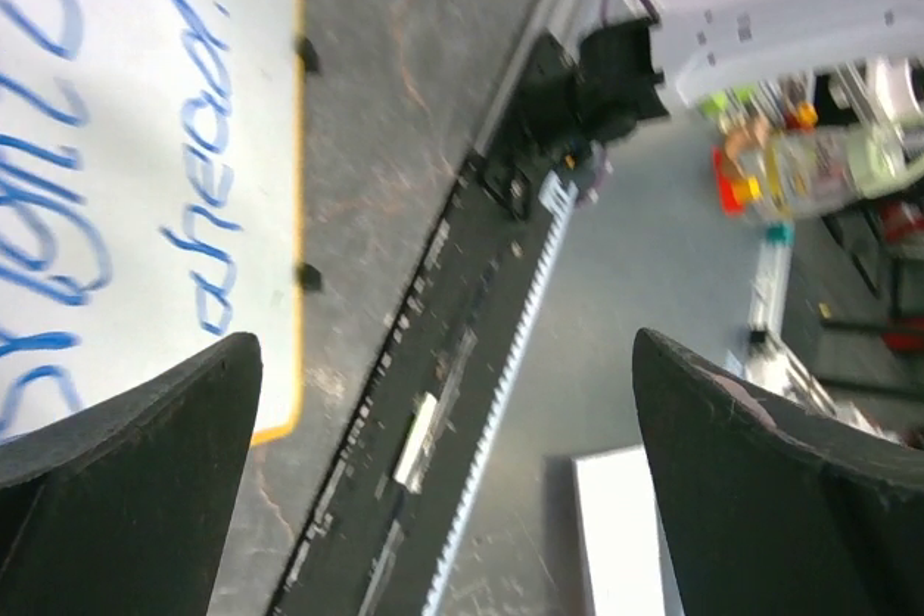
Question: Right or left: which way to slide the gripper toward the whiteboard at (62, 189)? Answer in a sentence.
Answer: Horizontally, the whiteboard at (62, 189) is offset from the gripper to the left.

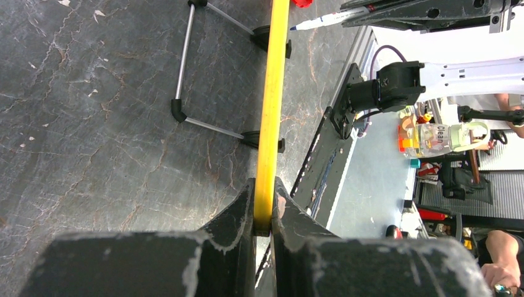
Question: Right or left: which way to slide the gripper toward the white marker? Answer in a sentence.
Answer: Horizontally, the white marker is offset from the gripper to the right.

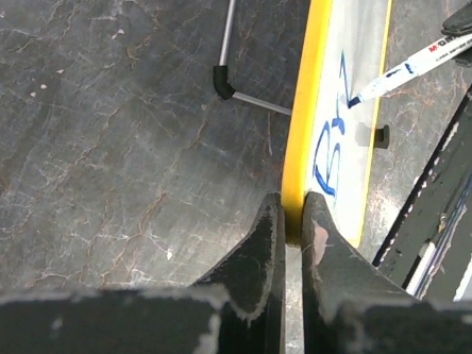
Question: Right or left: which way to slide the gripper toward the marker? Answer in a sentence.
Answer: Horizontally, the marker is offset from the gripper to the right.

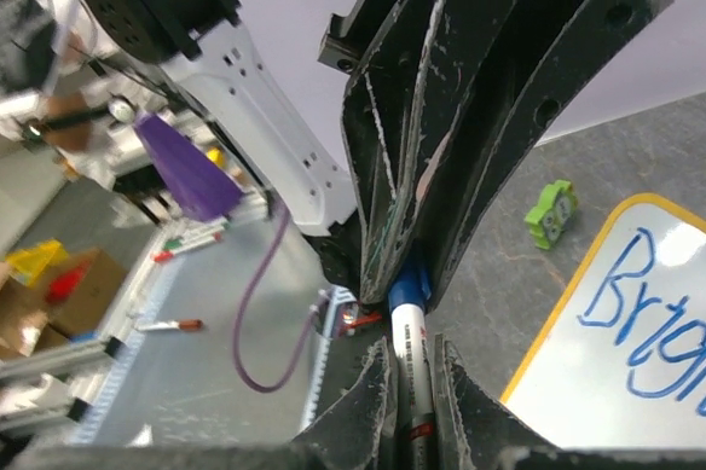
Question: Right or left: which way to slide the gripper toward the whiteboard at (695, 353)? Answer in a sentence.
Answer: Horizontally, the whiteboard is offset from the gripper to the right.

